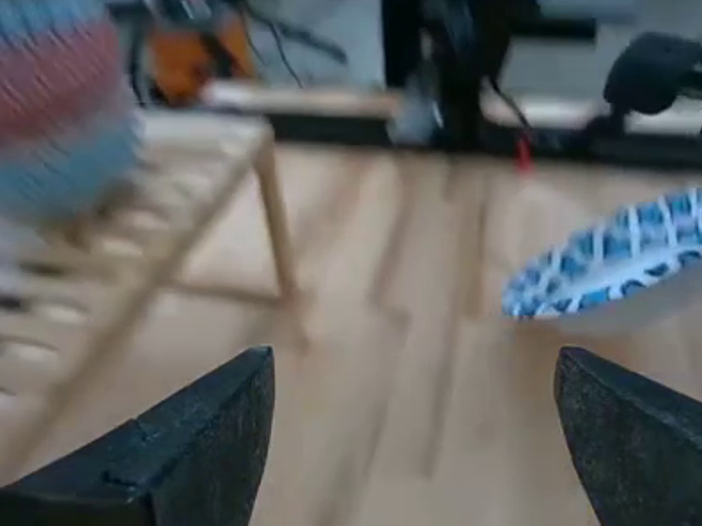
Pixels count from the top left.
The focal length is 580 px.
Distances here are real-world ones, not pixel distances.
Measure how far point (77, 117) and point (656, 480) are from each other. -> approximately 12.0 inches
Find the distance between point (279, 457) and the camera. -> approximately 15.7 inches
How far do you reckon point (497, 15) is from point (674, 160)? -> approximately 10.7 inches
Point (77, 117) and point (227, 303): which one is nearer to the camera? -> point (77, 117)
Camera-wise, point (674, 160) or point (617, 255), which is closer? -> point (617, 255)
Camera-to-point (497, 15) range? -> approximately 22.3 inches
